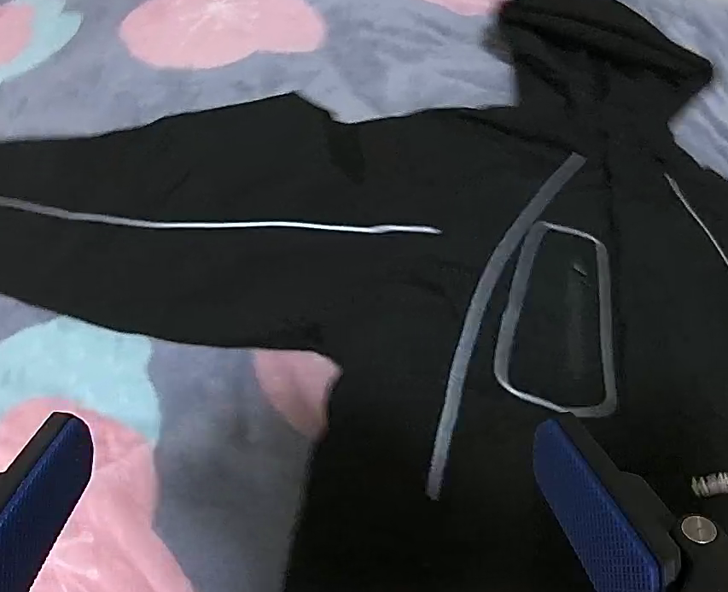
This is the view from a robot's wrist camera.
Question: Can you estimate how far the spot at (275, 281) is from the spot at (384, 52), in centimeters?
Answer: approx. 33.9 centimeters

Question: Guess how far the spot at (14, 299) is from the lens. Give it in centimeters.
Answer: approx. 41.0 centimeters

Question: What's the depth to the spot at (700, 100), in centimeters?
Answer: approx. 62.3 centimeters

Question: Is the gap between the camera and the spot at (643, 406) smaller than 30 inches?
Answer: yes

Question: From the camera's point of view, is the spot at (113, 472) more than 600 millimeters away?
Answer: no

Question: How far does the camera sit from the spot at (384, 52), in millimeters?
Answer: approx. 594 millimeters

